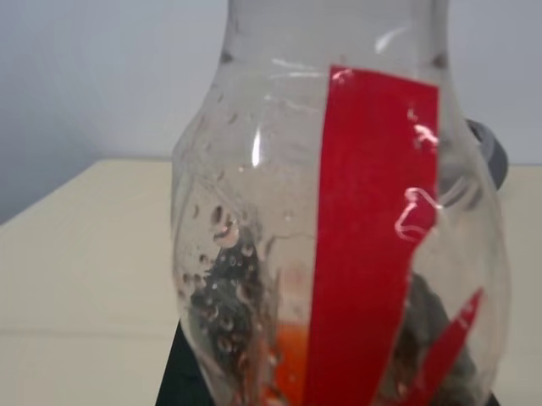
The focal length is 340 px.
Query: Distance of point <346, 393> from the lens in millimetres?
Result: 68
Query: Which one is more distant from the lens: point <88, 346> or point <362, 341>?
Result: point <88, 346>
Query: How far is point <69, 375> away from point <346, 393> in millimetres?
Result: 242
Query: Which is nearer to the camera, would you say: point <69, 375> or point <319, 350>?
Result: point <319, 350>
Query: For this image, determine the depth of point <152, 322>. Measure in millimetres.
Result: 278
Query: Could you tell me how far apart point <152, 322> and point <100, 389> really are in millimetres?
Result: 63
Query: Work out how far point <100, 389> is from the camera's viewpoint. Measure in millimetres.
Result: 223
